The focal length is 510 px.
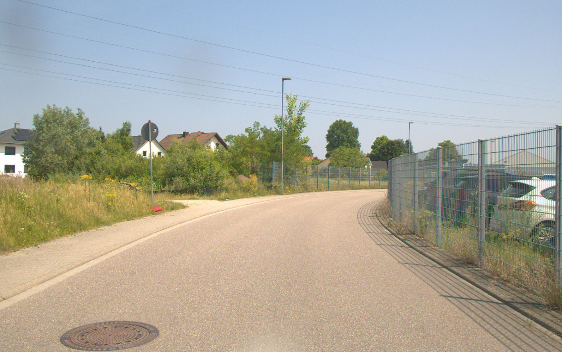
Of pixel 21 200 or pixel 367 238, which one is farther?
pixel 367 238

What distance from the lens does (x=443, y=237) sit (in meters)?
11.0

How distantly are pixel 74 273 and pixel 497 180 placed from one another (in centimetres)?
659

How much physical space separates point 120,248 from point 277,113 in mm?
30024

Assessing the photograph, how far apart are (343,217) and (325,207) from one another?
15.5 ft

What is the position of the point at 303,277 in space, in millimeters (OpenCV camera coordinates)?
(328, 1414, 7507)

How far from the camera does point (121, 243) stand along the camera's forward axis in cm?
990

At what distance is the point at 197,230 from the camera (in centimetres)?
1298

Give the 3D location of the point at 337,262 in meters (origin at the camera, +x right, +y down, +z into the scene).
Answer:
(0.97, 1.41, 8.79)

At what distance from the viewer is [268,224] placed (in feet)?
48.9

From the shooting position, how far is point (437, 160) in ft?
37.4

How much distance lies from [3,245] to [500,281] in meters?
7.89

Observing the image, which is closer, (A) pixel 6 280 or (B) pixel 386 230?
(A) pixel 6 280

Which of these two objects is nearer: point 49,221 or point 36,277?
point 36,277

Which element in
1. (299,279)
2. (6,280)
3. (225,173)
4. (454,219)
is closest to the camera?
(6,280)

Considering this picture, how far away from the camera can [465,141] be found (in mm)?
9523

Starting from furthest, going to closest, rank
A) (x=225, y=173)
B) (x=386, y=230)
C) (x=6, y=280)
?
1. (x=225, y=173)
2. (x=386, y=230)
3. (x=6, y=280)

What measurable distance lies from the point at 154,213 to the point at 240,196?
1162 cm

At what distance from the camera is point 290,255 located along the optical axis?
9508mm

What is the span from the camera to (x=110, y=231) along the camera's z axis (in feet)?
38.5

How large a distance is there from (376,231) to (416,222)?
1.09m

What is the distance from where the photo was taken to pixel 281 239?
37.5 feet

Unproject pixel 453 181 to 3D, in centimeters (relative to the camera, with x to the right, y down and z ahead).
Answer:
(346, 10, 1021)
